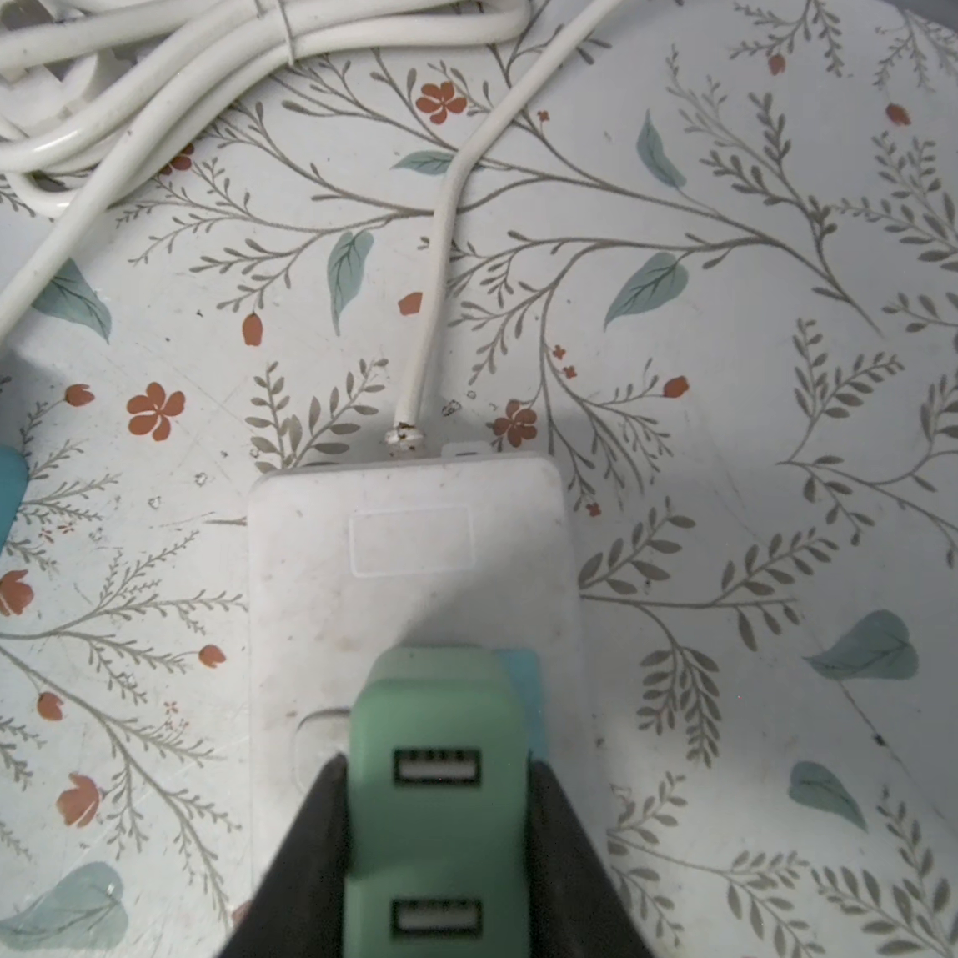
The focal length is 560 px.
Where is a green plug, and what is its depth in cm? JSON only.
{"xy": [436, 815], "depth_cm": 7.8}
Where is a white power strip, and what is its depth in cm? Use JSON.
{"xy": [413, 549], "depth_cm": 13.0}
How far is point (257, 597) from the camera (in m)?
0.13
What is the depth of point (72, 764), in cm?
15.0
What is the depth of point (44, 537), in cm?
16.0
